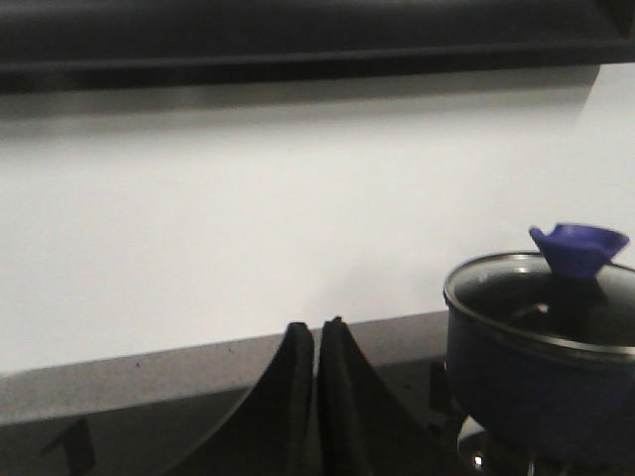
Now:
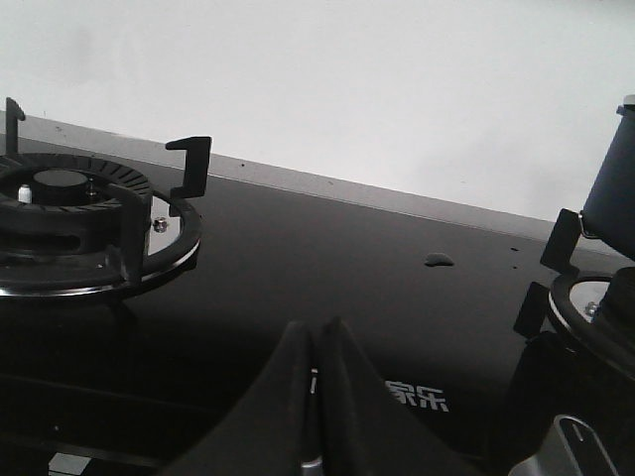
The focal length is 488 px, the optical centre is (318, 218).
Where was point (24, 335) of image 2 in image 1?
out of view
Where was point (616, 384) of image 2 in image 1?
out of view
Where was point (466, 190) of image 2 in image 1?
[360, 309]
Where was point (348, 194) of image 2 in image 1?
[250, 363]
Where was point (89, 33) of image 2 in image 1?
out of view
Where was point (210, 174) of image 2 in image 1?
[105, 397]
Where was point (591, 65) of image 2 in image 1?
[429, 178]
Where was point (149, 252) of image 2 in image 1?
out of view
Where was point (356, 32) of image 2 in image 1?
[211, 213]
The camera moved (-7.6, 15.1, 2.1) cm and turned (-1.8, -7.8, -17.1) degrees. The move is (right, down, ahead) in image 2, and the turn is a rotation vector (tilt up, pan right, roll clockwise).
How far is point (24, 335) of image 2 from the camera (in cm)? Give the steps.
Match in image 1: out of view, so can't triangulate
Estimated depth ≈ 24.1 cm
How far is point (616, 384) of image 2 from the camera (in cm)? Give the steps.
Match in image 1: out of view, so can't triangulate
Estimated depth ≈ 29.5 cm
